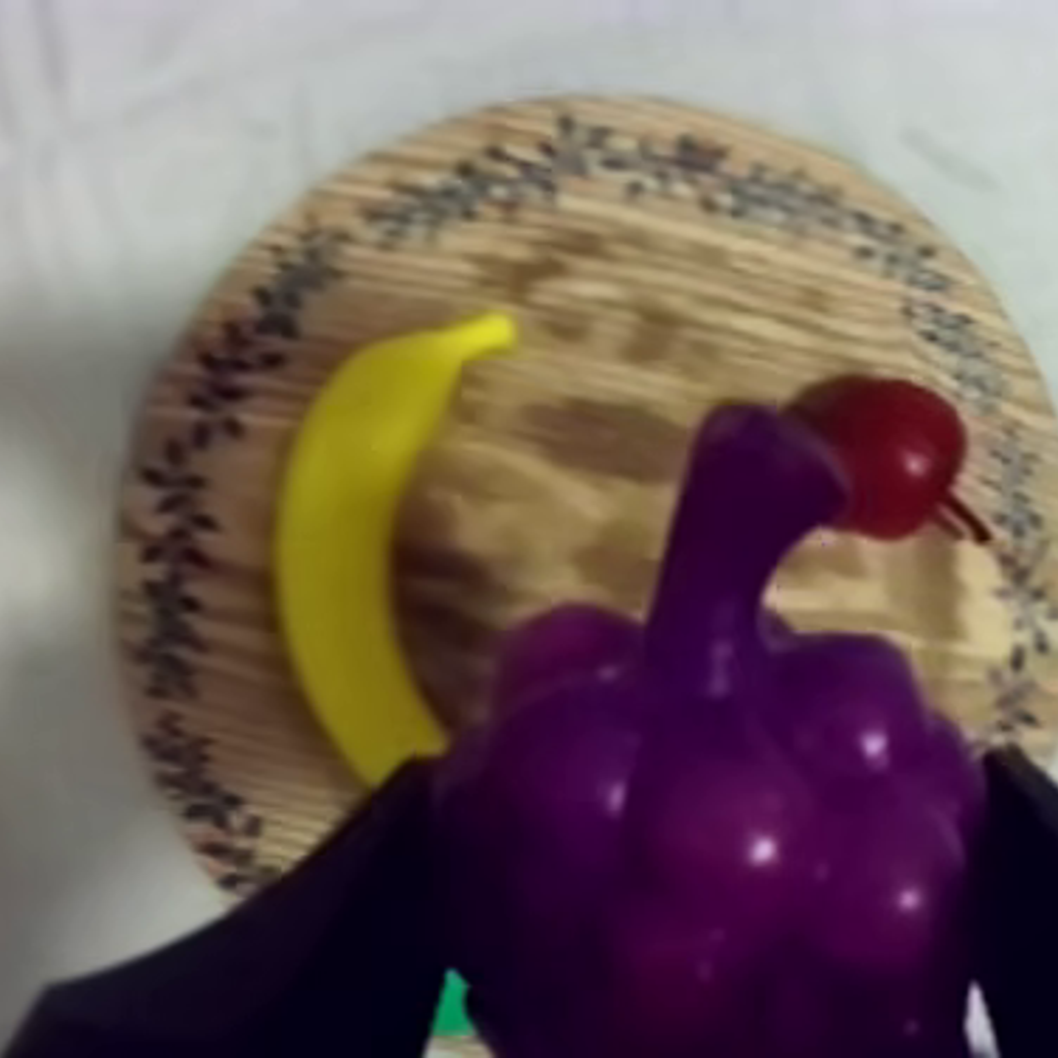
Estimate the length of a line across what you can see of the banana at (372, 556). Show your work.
Physical size ≈ 12.2 cm
Edge pixels: (339, 747), (411, 337)
Size in the image = √((411 - 339)² + (747 - 337)²) = 416 px
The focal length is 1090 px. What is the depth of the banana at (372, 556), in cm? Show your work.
Distance = focal length × physical size / size in the image = 1090 × 12.2 / 416 = 32.0 cm
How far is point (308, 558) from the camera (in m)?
0.29
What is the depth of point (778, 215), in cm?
34.1
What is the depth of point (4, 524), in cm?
30.9
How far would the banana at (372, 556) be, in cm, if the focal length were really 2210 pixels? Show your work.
Distance = focal length × physical size / size in the image = 2210 × 12.2 / 416 = 64.8 cm
